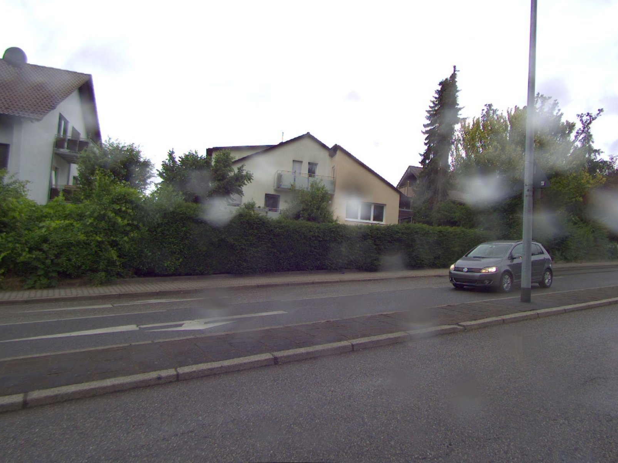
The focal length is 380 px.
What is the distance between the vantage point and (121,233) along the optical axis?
12.4 m

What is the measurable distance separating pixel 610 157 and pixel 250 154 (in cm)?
3378

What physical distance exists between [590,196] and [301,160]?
24.6 meters

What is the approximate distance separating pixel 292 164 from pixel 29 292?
21.8 metres

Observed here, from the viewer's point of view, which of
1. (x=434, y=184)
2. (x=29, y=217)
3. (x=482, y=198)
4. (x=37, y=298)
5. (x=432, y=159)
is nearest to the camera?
(x=37, y=298)

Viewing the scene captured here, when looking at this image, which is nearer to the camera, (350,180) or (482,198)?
(482,198)

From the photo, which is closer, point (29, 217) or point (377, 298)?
point (377, 298)

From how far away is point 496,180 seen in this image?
83.2ft

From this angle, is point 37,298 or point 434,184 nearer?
point 37,298

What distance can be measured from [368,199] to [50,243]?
22399 millimetres

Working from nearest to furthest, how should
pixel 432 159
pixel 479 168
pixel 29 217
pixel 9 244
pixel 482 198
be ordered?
pixel 9 244
pixel 29 217
pixel 482 198
pixel 479 168
pixel 432 159

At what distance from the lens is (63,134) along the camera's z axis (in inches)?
928

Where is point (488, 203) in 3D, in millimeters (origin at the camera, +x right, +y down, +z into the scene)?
(11192, -1669, 24418)

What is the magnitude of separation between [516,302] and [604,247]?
3339 centimetres

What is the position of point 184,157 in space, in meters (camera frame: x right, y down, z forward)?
(-8.04, -4.62, 24.28)

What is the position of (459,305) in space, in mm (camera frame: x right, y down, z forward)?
(3130, 1472, 8067)

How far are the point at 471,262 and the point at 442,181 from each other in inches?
776

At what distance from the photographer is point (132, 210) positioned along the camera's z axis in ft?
41.8

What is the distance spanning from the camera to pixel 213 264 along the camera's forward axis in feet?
47.0

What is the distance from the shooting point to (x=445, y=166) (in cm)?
3135

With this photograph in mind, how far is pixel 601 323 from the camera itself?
7.22 metres

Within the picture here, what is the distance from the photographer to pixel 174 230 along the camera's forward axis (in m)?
13.4

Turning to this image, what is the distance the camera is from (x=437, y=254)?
21449 millimetres
